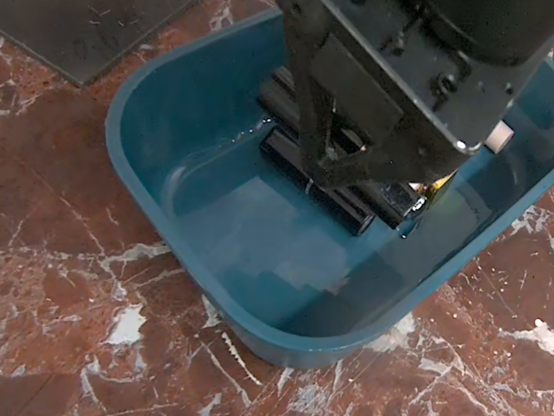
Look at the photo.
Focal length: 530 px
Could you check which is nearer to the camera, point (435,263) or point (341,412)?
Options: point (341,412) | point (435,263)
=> point (341,412)
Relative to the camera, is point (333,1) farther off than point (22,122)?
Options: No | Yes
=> No
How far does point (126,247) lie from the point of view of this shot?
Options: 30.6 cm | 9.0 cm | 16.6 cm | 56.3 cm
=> 30.6 cm
